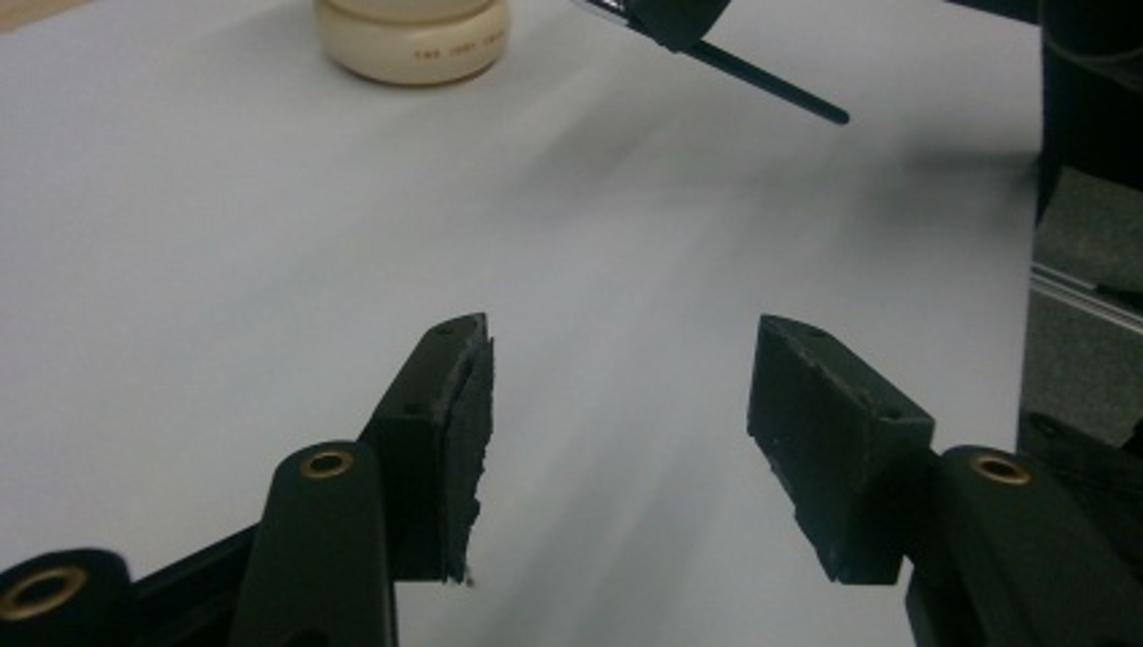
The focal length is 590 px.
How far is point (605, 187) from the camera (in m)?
0.267
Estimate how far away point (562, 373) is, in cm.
20.5
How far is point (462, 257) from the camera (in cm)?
23.5
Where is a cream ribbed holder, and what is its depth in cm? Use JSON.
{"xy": [405, 41], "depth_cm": 28.1}
